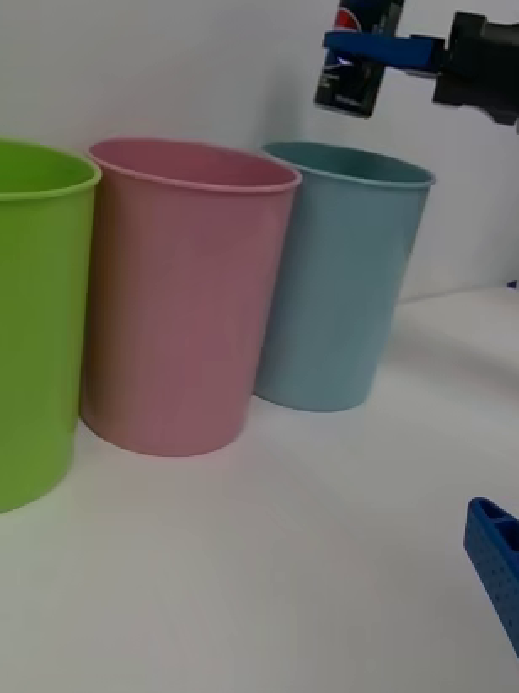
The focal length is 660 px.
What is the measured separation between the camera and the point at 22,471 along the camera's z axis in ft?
1.39

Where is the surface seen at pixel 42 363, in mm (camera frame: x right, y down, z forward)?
(-133, 10, 402)

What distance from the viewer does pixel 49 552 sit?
400 millimetres

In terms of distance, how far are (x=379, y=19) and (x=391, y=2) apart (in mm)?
15

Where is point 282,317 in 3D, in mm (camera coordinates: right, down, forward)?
(19, -25, 577)

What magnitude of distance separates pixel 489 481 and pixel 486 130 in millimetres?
538

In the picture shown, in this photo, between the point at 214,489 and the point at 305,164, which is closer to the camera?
the point at 214,489

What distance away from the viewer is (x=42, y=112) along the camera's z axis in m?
0.51

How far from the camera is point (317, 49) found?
656 mm

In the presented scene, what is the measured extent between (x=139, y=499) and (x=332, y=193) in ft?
0.90

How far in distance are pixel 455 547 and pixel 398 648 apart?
108 millimetres

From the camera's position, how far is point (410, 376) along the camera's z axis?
707 mm

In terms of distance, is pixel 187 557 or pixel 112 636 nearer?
pixel 112 636

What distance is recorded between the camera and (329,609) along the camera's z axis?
15.39 inches

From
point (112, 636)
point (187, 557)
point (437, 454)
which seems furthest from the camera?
point (437, 454)

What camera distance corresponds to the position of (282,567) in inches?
16.48

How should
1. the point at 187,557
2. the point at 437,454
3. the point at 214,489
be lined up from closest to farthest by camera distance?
the point at 187,557, the point at 214,489, the point at 437,454

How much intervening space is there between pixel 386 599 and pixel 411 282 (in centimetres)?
58.2

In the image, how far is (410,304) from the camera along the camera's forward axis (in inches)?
36.06

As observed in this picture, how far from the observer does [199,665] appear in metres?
0.34

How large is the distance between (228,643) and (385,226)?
13.10 inches

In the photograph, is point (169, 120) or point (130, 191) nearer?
point (130, 191)

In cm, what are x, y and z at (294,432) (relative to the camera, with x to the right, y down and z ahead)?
(2.9, 7.4, 57.2)
